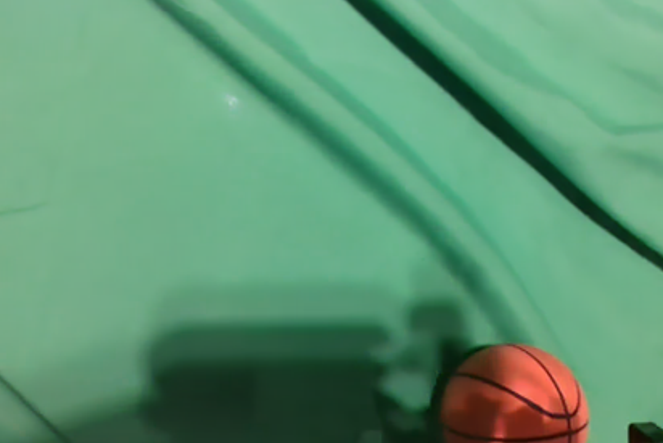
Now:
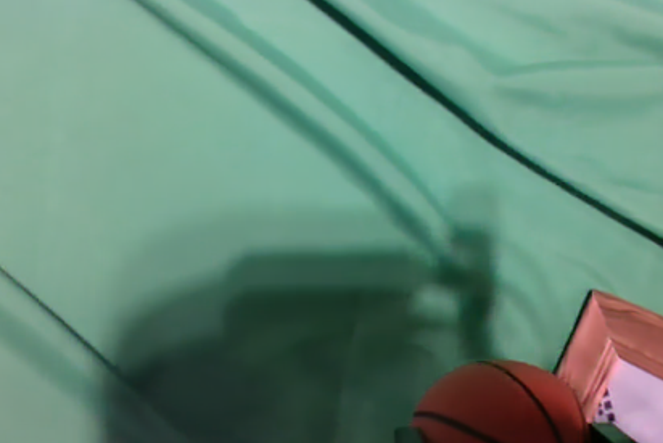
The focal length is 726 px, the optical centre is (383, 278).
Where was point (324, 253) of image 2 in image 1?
[387, 338]
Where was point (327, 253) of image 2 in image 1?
[391, 338]
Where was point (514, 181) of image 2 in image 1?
[611, 260]
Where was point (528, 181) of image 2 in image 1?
[628, 261]
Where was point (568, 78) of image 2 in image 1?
out of view
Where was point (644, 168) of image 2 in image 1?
out of view
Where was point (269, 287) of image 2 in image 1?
[318, 377]
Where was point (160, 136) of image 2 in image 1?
[199, 186]
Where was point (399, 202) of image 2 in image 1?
[479, 279]
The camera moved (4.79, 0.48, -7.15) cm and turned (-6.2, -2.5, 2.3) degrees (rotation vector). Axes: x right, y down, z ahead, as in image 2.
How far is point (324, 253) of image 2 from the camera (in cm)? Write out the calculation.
Same point in image 1: (387, 338)
Lens distortion: small
Corrected for the turn = (387, 338) rotated by (6.2, 2.5, -2.3) degrees = (419, 258)
Disparity in x = 419 − 324 = 95 px
Pixels from centre = 419 − 383 = 36 px
Depth = (focal length × move right − pixels from centre × move ahead) ÷ disparity = (726 × 4.79 − 36 × (-7.15)) ÷ 95 = (3477.54 − (-257.4)) ÷ 95 = 3734.94 ÷ 95 = 39.3 cm
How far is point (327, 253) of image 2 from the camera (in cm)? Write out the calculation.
Same point in image 1: (391, 338)
Lens distortion: small
Corrected for the turn = (391, 338) rotated by (6.2, 2.5, -2.3) degrees = (423, 258)
Disparity in x = 423 − 327 = 96 px
Pixels from centre = 423 − 383 = 40 px
Depth = (focal length × move right − pixels from centre × move ahead) ÷ disparity = (726 × 4.79 − 40 × (-7.15)) ÷ 96 = (3477.54 − (-286)) ÷ 96 = 3763.54 ÷ 96 = 39.2 cm
